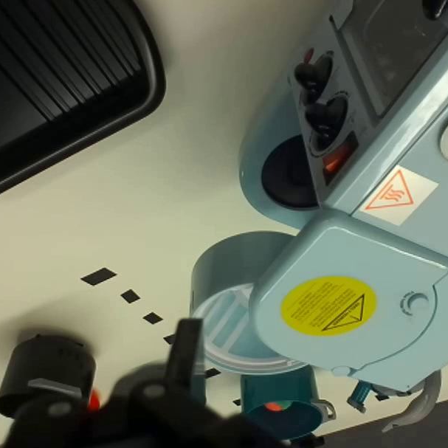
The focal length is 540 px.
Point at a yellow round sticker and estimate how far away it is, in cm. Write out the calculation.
Position in the image: (330, 305)
Endpoints: (281, 305), (375, 305)
Size in pixels = 375 - 281 = 94 px
Actual size ~ 6.3 cm
Depth = focal length * actual size / size in pixels = 540 * 6.3 / 94 = 36.2 cm
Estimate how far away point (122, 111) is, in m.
0.459
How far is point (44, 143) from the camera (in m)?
0.485
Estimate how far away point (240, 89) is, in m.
0.472
